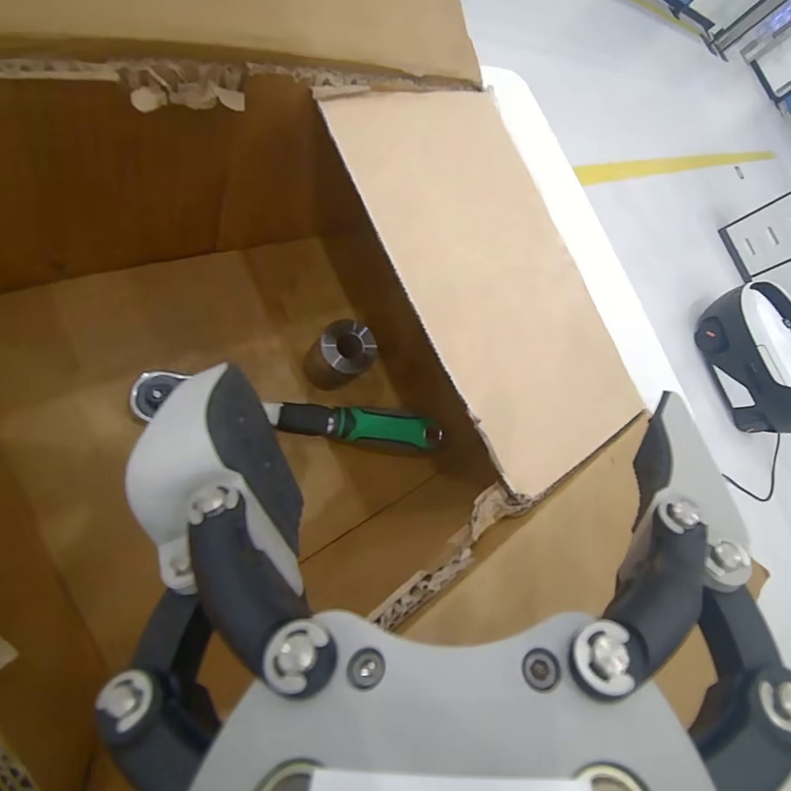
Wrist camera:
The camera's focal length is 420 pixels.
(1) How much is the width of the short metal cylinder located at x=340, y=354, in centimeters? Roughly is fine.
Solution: 4
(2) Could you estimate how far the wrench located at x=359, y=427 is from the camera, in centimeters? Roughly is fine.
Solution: 29
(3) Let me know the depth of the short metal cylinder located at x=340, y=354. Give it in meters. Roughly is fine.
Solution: 0.27
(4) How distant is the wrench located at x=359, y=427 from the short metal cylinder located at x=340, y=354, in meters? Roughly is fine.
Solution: 0.06
